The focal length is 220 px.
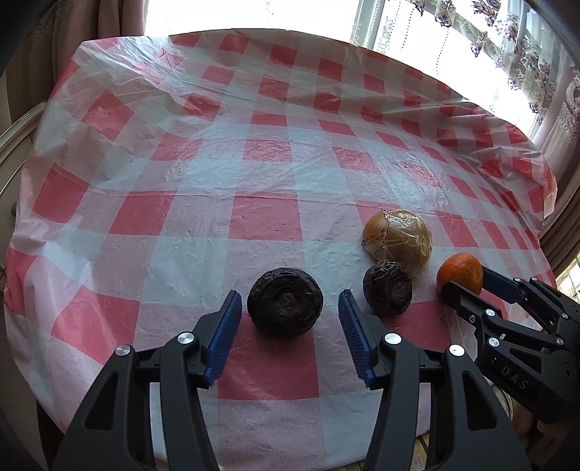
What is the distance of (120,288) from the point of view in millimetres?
122

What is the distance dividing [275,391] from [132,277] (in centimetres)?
12.3

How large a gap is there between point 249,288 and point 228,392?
6.8 cm

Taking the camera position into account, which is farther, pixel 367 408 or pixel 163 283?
pixel 163 283

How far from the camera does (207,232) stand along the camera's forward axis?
0.540ft

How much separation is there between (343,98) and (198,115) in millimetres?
305

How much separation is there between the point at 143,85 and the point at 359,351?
36.1 centimetres

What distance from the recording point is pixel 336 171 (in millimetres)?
244

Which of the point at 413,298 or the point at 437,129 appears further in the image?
the point at 437,129

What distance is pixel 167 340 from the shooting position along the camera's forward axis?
110mm

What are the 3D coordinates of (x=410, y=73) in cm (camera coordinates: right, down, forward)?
(31.8, -44.6, 40.5)

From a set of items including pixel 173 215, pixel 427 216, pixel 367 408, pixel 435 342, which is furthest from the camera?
pixel 427 216

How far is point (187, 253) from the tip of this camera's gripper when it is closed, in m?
0.082

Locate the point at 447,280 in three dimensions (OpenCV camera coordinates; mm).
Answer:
(119, 30, 138)

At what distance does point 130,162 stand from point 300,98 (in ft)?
1.097

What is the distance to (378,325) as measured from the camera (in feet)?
0.282

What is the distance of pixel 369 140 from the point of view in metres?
0.331

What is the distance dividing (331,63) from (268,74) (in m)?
0.157

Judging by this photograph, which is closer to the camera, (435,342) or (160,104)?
(435,342)

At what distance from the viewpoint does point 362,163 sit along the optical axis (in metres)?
0.269

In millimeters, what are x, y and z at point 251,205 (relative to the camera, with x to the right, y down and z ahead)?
(-34, -30, 189)

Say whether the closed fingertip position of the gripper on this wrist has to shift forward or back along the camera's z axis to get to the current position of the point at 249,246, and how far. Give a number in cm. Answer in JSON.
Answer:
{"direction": "forward", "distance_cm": 3.2}

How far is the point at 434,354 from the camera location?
68mm

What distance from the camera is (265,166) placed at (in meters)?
0.231

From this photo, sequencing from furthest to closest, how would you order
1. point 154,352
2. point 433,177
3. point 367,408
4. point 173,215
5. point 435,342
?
1. point 433,177
2. point 173,215
3. point 435,342
4. point 367,408
5. point 154,352

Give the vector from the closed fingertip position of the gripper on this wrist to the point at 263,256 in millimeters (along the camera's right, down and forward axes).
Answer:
(-20, -23, 29)

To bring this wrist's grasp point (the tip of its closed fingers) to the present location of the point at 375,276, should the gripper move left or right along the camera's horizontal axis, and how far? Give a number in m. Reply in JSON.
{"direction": "right", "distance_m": 0.052}
